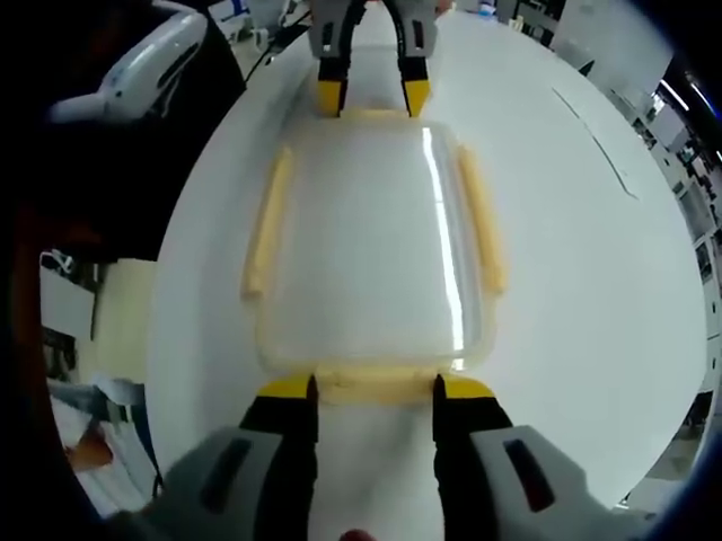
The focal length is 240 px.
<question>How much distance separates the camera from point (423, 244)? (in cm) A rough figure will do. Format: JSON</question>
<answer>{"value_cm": 15}</answer>
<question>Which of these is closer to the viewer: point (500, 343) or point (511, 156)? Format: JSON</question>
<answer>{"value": "point (500, 343)"}</answer>
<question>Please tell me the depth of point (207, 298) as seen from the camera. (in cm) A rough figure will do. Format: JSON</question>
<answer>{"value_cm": 14}</answer>
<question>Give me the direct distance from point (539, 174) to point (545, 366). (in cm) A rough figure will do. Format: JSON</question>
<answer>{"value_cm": 17}</answer>
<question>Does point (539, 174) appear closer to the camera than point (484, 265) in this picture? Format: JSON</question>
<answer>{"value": false}</answer>
